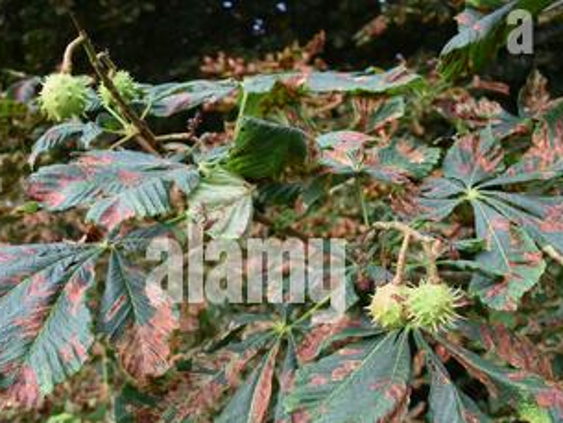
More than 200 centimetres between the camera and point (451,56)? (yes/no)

No

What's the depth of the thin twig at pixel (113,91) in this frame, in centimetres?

The thin twig at pixel (113,91) has a depth from the camera of 98.2 centimetres.

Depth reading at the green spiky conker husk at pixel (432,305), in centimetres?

The scene depth at the green spiky conker husk at pixel (432,305) is 93.3 centimetres.

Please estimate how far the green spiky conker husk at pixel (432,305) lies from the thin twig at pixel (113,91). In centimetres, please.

The Euclidean distance from the green spiky conker husk at pixel (432,305) to the thin twig at pixel (113,91) measures 33.3 centimetres.

